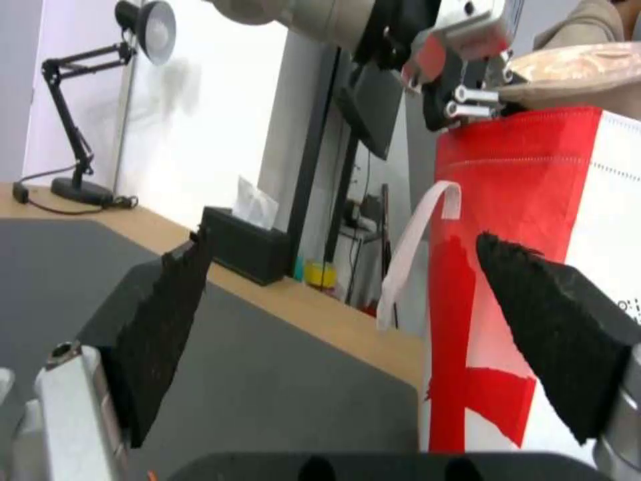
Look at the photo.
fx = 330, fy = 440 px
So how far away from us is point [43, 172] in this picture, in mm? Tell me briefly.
Point [43, 172] lies at roughly 1179 mm from the camera.
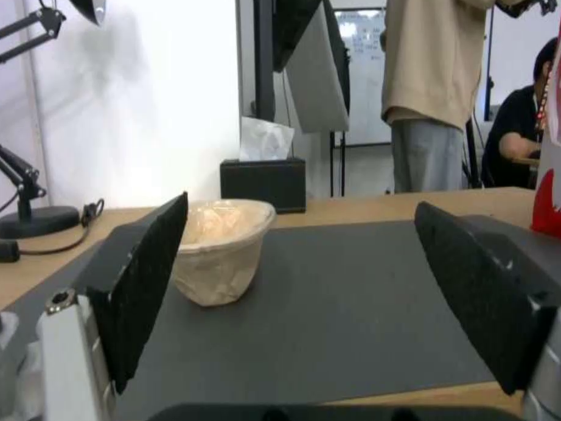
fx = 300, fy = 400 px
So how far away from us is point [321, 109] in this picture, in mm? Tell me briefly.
Point [321, 109] lies at roughly 1928 mm from the camera.
